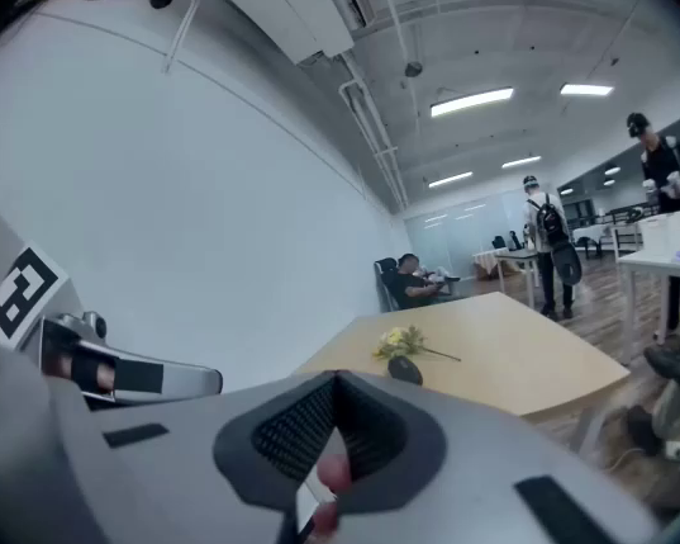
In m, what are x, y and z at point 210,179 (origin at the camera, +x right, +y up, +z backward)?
(-0.472, 0.341, -0.583)

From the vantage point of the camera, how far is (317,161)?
149.5 cm

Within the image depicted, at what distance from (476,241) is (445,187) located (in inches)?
68.50

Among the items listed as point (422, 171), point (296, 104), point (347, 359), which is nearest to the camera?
point (347, 359)

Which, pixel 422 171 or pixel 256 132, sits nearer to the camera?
pixel 256 132

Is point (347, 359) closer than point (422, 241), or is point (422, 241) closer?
point (347, 359)

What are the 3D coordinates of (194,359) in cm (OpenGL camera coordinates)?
(-39.6, -23.7, -41.8)

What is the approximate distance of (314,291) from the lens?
3.420ft

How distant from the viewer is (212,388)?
0.10 m

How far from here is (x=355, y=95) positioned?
1.53 meters

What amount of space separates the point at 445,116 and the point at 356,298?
3.96 m

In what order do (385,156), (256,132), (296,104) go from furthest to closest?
(385,156), (296,104), (256,132)

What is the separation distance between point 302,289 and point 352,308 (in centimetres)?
59.3

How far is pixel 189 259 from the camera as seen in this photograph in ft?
1.56

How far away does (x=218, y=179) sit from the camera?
0.61 metres

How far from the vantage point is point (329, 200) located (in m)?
1.53

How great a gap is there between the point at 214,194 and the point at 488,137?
6009mm

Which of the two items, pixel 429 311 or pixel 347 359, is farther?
pixel 429 311

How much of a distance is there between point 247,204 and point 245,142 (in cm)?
35.2

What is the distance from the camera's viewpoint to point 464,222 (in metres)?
4.59

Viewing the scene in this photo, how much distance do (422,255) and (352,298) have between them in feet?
14.29

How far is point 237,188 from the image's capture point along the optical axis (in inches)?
27.44

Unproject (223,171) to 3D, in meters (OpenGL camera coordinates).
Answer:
(-0.461, 0.399, -0.640)
